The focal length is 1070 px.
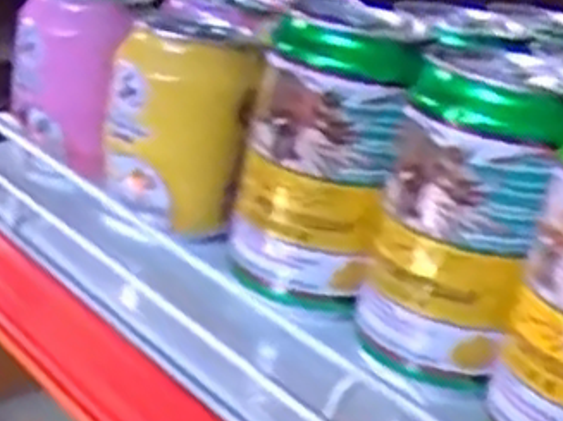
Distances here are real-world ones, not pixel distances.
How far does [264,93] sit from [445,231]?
94mm

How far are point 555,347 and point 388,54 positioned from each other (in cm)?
12.6

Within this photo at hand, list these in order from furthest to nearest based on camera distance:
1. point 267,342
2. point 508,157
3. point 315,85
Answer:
point 267,342
point 315,85
point 508,157

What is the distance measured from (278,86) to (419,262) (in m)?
0.086

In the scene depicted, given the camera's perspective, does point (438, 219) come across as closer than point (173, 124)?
Yes

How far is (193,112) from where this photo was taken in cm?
45.9

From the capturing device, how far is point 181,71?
45.0 cm

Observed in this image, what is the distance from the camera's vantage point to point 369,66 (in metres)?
0.397

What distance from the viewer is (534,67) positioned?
38.3cm

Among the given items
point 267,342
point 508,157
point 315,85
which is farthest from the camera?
point 267,342

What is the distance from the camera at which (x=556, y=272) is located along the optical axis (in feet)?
1.077

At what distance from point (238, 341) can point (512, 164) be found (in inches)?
5.95

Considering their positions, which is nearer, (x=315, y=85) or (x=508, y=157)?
(x=508, y=157)

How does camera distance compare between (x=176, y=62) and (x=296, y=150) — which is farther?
(x=176, y=62)

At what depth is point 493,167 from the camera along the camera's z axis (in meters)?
0.351

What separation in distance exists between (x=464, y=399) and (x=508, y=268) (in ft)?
0.166

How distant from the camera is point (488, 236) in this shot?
1.175ft

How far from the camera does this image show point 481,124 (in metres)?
0.354

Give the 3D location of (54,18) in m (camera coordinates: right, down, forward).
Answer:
(-0.105, -0.089, 0.491)

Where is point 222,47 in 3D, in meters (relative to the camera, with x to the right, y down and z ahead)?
(-0.024, -0.068, 0.445)

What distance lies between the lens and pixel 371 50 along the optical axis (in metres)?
0.396

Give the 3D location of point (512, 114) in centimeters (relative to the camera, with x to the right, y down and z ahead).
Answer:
(7.5, -3.1, 35.2)

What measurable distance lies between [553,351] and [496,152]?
6.7 cm
